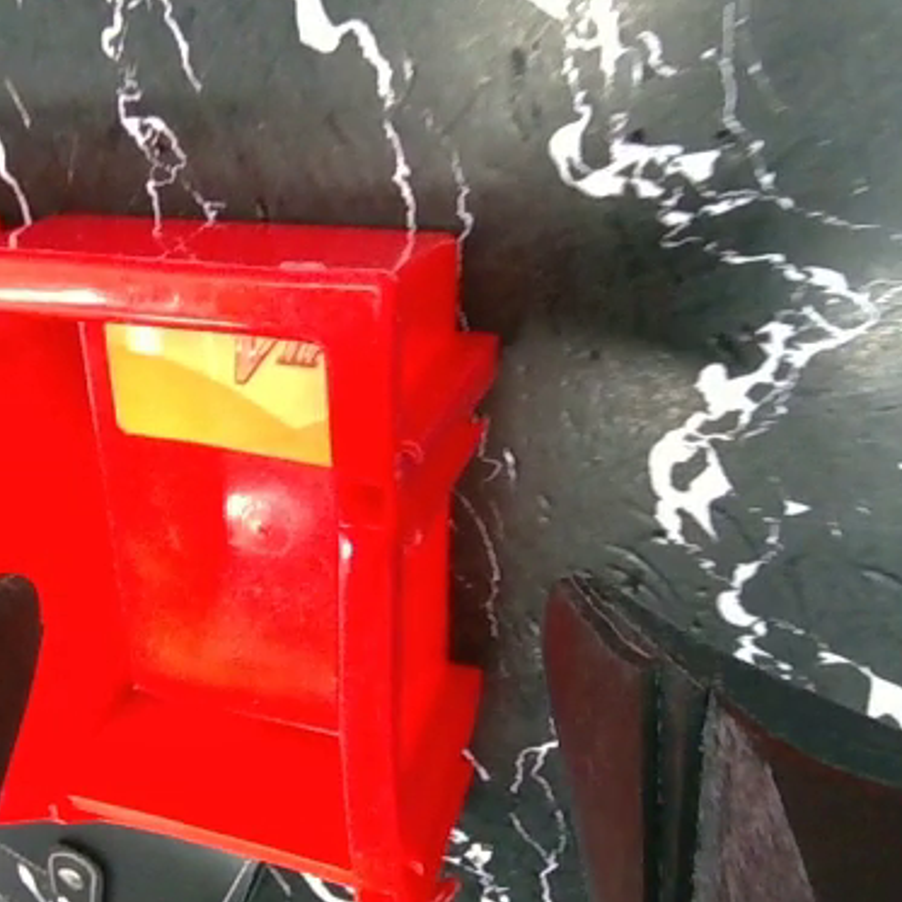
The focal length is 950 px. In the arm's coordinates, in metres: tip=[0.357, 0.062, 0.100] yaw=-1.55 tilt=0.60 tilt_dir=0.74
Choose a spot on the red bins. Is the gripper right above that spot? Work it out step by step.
Red bins: pixel (400, 625)
Spot straight below the gripper: (322, 554)
Offset right in the picture ≈ 0.013 m
Offset up in the picture ≈ -0.014 m
Picture right, in the arm's axes = (cos(yaw), sin(yaw)) = (cos(-1.55), sin(-1.55)) = (0.021, -1.000)
Picture up, in the arm's axes = (-sin(yaw), cos(yaw)) = (1.000, 0.021)
Move = offset right × picture right + offset up × picture up = 0.013 × (0.021, -1.000) + (-0.014) × (1.000, 0.021) = (-0.014, -0.013) m
New position = tip + move = (0.357, 0.062) + (-0.014, -0.013) = (0.343, 0.049) m
Length of the move = √((-0.014)² + (-0.013)²) = 0.019 m
Lined up (within 0.02 m)? 0.019 < 0.02, so yes
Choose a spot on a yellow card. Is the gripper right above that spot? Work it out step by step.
Yellow card: pixel (221, 392)
Spot straight below the gripper: (322, 554)
Offset right in the picture ≈ -0.056 m
Offset up in the picture ≈ -0.002 m
Picture right, in the arm's axes = (cos(yaw), sin(yaw)) = (cos(-1.55), sin(-1.55)) = (0.021, -1.000)
Picture up, in the arm's axes = (-sin(yaw), cos(yaw)) = (1.000, 0.021)
Move = offset right × picture right + offset up × picture up = -0.056 × (0.021, -1.000) + (-0.002) × (1.000, 0.021) = (-0.003, 0.056) m
New position = tip + move = (0.357, 0.062) + (-0.003, 0.056) = (0.354, 0.118) m
Length of the move = √((-0.003)² + 0.056²) = 0.056 m
Lined up (within 0.02 m)? 0.056 ≥ 0.02, so no
